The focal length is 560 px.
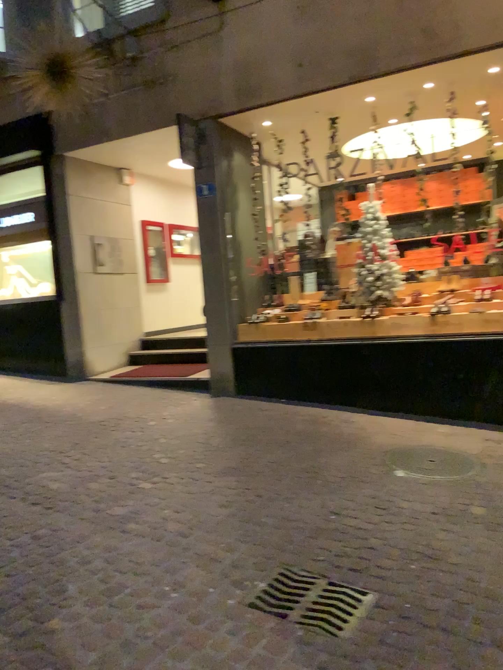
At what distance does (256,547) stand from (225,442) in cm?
177

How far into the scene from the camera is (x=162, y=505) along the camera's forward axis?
3424 mm

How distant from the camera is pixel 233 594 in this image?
2508mm

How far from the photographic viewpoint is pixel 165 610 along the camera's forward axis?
2.37 metres

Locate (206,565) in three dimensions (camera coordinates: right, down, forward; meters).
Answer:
(-0.21, 1.17, 2.74)

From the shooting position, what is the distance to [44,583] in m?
2.56

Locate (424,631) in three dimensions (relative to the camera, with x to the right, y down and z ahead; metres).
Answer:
(0.71, 1.23, 2.25)

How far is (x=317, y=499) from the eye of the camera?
3.49m

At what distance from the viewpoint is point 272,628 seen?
2277 millimetres

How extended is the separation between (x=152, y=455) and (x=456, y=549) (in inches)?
92.2

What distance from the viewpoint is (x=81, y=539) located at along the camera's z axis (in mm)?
2992

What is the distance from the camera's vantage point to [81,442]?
4625mm

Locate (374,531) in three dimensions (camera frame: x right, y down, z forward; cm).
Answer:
(69, 112, 306)

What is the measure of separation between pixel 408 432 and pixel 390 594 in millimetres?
2586

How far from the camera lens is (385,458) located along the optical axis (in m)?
4.23
